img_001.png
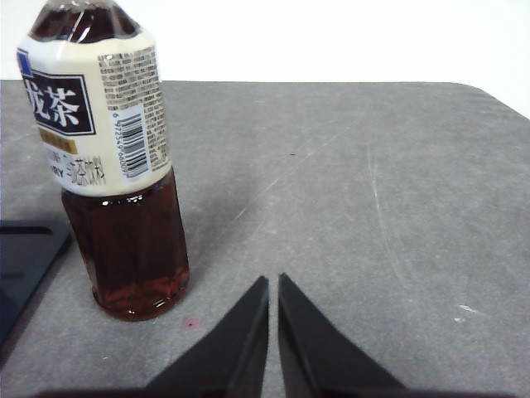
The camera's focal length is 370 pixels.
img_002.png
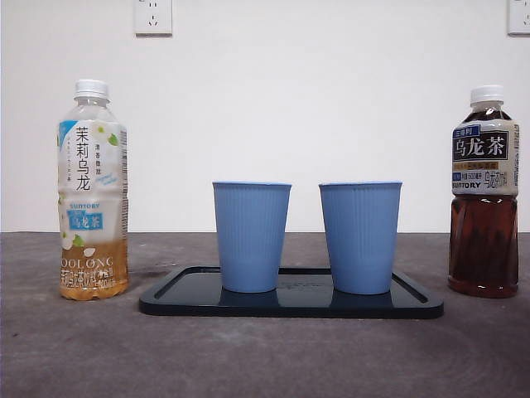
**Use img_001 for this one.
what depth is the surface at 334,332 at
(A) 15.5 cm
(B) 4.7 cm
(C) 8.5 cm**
(C)

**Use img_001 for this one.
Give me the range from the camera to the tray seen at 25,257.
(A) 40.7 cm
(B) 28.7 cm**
(B)

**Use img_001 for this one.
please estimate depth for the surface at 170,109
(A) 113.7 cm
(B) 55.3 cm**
(B)

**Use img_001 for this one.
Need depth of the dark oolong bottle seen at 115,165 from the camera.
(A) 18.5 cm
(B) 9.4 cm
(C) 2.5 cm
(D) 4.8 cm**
(A)

